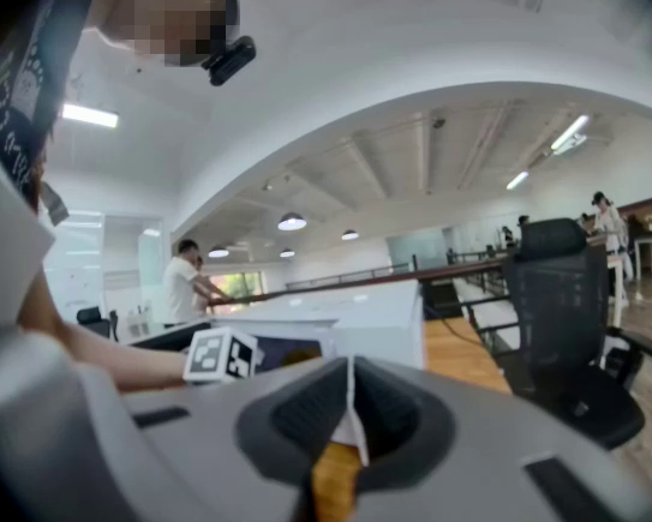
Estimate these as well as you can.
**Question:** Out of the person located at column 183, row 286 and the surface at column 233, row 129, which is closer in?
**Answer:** the person located at column 183, row 286

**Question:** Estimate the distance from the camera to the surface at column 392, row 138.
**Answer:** 9.6ft

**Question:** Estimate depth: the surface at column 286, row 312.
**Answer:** 1.0ft

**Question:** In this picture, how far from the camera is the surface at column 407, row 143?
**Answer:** 9.9ft

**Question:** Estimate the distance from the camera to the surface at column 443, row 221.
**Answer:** 13.5ft

